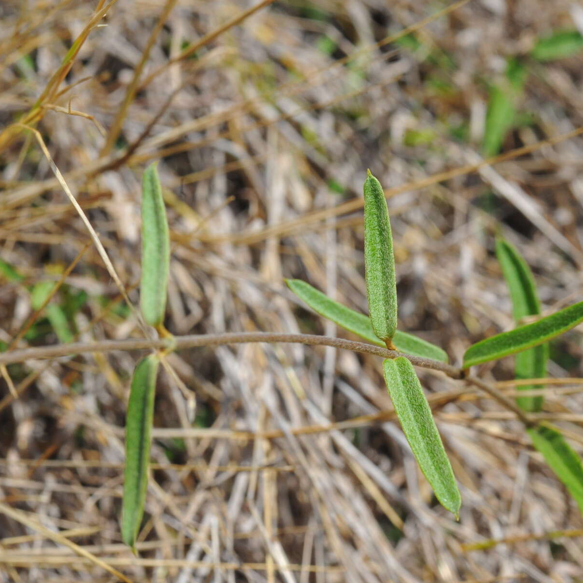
the lance-shaped leaf at pixel <138, 446> ↔ pixel <383, 307> distance	7cm
more distant: the lance-shaped leaf at pixel <138, 446> or pixel <51, 557>	pixel <51, 557>
camera depth of pixel <383, 307>	21cm
camera depth of pixel <430, 454>	20cm
measured distance pixel <430, 454> to pixel <51, 557>	16cm
viewer distance to pixel <377, 229>	20cm
